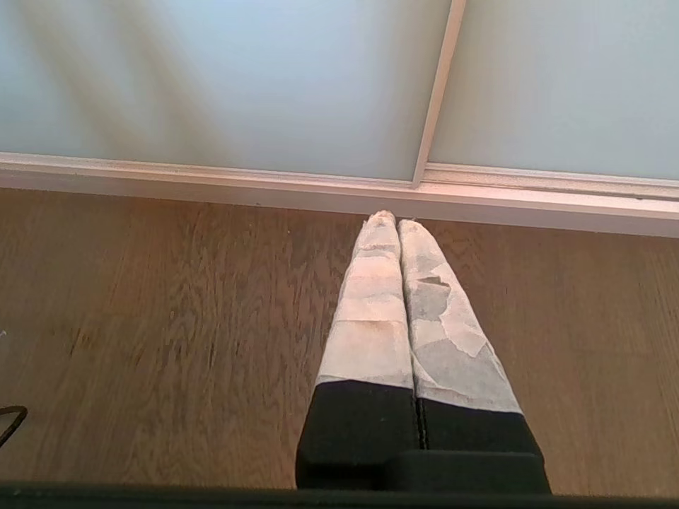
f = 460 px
### From the camera, how far is the surface at [107, 48]?
22 in

### What's the distance from my viewpoint to the surface at [570, 64]?
20 in

### Could you tell me how far apart the wood floor at [180, 317] and the surface at [678, 62] really are?
30 in

### Identify the one closer to the camera: the surface at [216, 312] or the surface at [590, 63].
the surface at [590, 63]

